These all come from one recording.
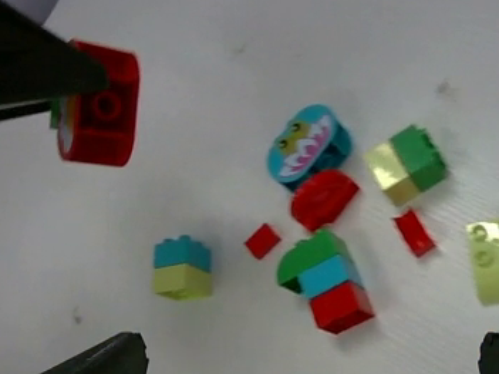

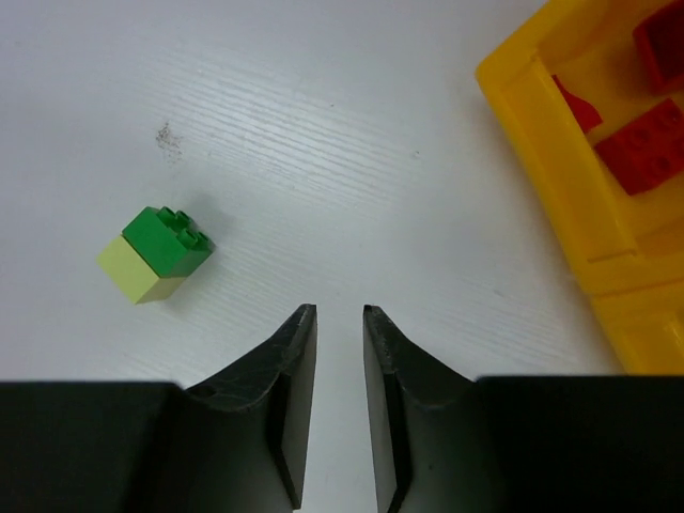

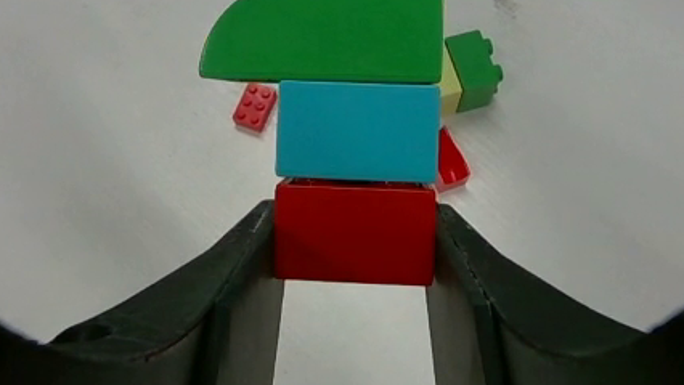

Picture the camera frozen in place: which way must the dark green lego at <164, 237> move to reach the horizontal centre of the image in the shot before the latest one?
right
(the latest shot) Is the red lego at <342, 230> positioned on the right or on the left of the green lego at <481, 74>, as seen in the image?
left
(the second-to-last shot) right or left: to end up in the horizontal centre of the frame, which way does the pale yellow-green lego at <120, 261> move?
right
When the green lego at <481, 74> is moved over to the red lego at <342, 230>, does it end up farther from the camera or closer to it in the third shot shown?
closer
